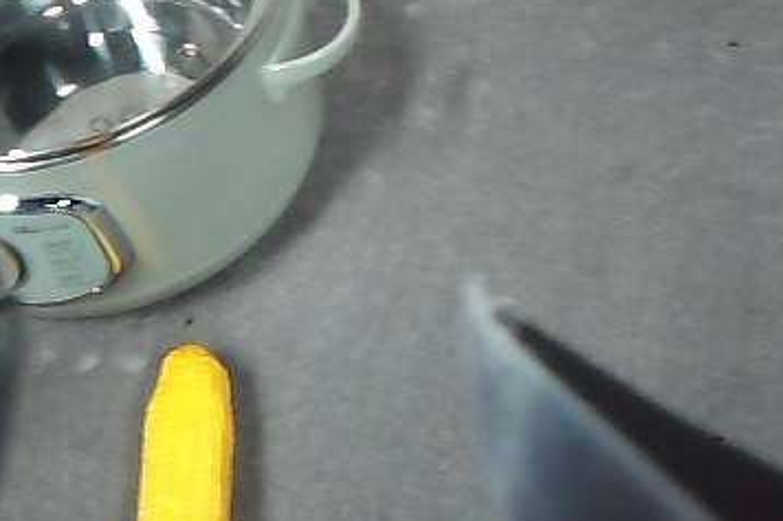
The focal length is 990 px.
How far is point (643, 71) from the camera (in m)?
0.562
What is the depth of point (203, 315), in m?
0.507
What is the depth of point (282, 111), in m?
0.474
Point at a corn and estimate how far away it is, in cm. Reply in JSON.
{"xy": [181, 493], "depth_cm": 40.9}
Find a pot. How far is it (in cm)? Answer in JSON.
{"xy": [181, 185], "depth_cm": 44.1}
